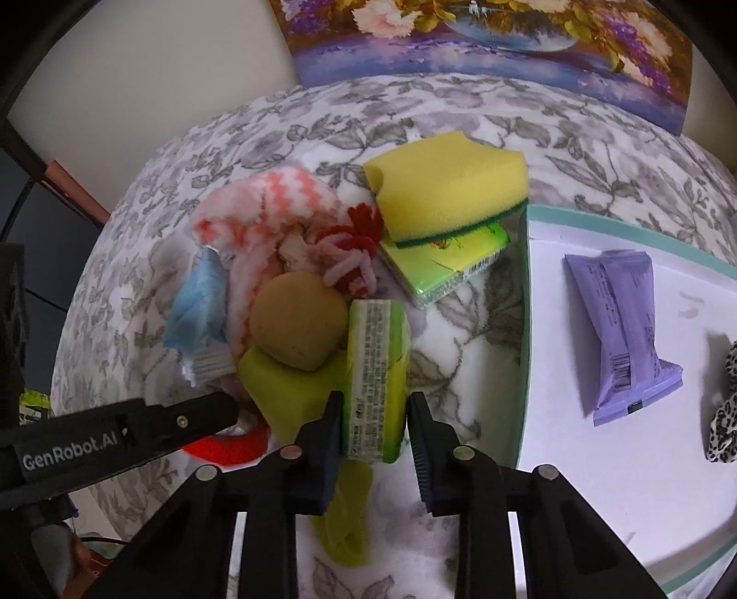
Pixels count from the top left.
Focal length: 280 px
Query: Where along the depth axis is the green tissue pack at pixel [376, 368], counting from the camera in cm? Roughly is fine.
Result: 11 cm
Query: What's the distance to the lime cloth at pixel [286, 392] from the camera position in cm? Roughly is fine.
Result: 13 cm
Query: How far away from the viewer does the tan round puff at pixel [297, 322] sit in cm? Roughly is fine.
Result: 14 cm
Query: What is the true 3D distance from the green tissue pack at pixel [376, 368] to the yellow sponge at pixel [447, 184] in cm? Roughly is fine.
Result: 8 cm
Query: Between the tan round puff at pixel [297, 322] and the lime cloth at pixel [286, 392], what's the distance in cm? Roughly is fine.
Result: 4 cm
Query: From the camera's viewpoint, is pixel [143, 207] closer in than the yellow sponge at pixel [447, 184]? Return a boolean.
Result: false
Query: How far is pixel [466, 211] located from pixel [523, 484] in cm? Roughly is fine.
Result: 11 cm
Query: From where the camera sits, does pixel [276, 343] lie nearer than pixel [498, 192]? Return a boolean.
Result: false
